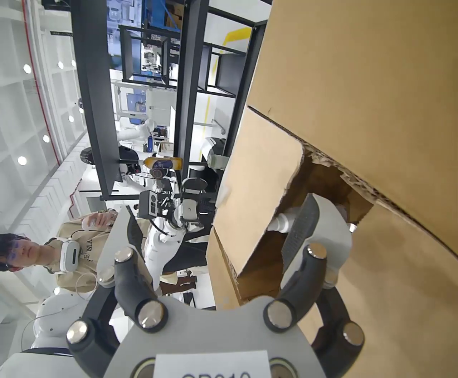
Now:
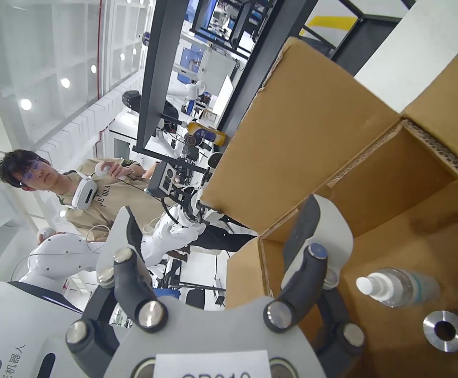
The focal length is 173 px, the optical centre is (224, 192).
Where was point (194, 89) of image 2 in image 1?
[144, 128]
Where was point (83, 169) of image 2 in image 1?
[62, 234]
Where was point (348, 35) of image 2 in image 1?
[250, 41]
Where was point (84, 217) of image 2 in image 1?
[76, 278]
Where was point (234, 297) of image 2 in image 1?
[212, 284]
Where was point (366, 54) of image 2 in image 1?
hidden
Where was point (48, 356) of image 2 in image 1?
out of view
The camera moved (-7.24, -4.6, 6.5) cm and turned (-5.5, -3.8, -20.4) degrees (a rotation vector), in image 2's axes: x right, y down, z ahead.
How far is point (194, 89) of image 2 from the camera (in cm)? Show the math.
In image 1: (144, 128)
Lens distortion: too large to triangulate
Estimated depth ≈ 122.3 cm
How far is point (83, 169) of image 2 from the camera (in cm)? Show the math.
In image 1: (62, 234)
Lens distortion: too large to triangulate
Estimated depth ≈ 84.3 cm
